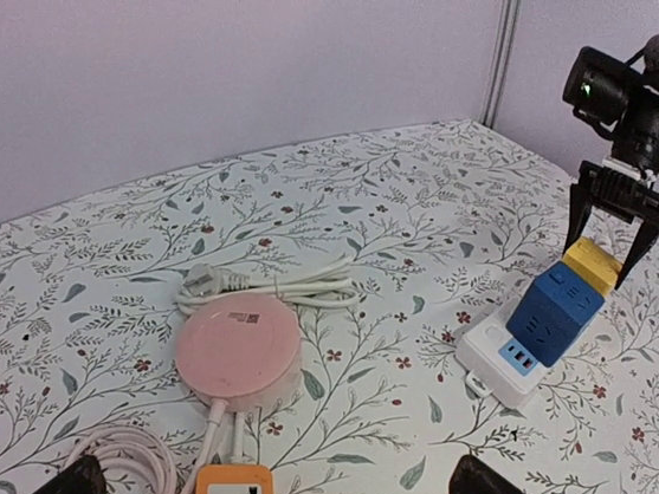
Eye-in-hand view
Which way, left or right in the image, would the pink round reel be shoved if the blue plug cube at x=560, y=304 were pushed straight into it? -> left
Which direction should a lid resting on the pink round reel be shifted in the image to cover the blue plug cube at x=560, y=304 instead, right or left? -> right
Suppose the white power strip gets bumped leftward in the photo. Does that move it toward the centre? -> yes
